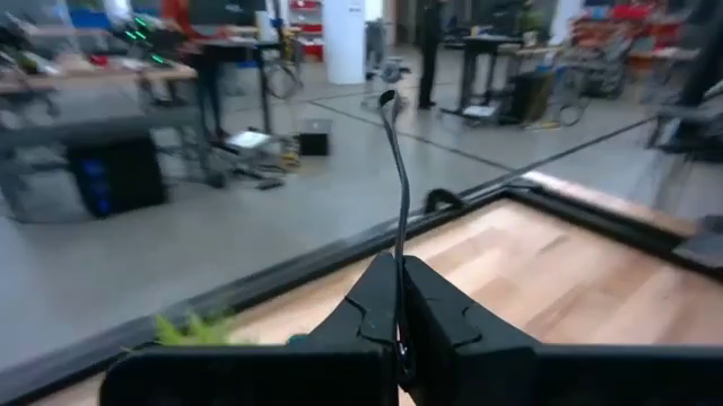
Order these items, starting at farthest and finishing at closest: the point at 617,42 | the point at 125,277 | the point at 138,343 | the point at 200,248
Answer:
1. the point at 617,42
2. the point at 200,248
3. the point at 125,277
4. the point at 138,343

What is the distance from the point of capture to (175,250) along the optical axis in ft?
6.689

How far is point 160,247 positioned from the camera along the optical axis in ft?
6.799

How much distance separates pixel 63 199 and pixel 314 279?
2926 millimetres

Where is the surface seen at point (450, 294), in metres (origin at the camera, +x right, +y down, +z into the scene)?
(0.018, 0.019, 0.078)

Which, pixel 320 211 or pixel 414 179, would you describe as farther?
pixel 414 179

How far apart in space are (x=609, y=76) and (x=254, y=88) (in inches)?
179.17

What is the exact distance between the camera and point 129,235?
217.9 centimetres

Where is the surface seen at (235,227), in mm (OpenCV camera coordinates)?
(-801, 131, 2265)

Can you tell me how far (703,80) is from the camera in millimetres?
745

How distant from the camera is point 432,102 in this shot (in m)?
4.758

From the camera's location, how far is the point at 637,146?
3.671 m

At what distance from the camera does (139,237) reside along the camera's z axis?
84.83 inches

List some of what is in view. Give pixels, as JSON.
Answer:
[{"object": "thin dark curved rod", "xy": [401, 169]}]

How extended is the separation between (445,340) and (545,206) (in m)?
0.677

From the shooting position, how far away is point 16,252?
201.8 cm

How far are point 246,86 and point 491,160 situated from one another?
143.15 inches

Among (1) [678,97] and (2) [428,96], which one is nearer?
(1) [678,97]
